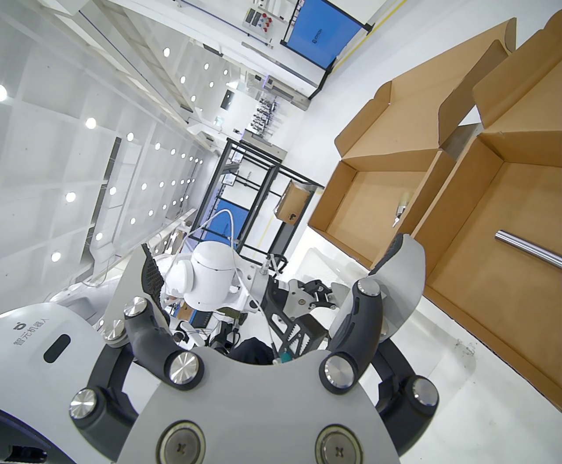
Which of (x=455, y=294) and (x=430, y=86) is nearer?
(x=455, y=294)

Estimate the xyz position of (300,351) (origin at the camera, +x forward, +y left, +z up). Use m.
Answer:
(0.249, -0.039, -0.155)

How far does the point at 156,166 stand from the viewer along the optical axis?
527.5cm

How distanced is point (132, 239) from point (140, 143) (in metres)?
2.35

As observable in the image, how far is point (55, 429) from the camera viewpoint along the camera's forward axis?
0.30 metres

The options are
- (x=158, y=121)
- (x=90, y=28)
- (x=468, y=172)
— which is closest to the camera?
(x=468, y=172)

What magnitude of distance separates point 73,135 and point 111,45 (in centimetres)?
151.7

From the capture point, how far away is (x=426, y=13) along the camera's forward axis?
1.54 m

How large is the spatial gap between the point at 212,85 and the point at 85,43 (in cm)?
288.3

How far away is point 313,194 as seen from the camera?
1445 mm

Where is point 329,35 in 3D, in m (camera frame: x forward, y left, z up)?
(3.047, -0.941, 2.880)

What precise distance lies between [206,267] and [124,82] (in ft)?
16.27

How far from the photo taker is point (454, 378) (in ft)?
0.74

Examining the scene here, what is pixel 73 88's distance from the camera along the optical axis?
2.91 metres

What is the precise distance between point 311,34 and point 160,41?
9.480 ft

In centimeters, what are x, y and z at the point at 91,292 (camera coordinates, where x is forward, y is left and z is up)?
(55.1, 47.2, -18.5)

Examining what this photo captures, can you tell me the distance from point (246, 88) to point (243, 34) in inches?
73.57

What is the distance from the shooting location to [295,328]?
26.6cm

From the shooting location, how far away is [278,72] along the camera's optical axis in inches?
150.76

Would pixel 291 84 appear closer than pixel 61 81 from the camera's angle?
No

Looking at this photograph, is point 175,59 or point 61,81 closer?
point 61,81

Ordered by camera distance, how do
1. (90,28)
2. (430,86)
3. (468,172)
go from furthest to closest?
(90,28), (430,86), (468,172)

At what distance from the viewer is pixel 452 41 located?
1.19 metres
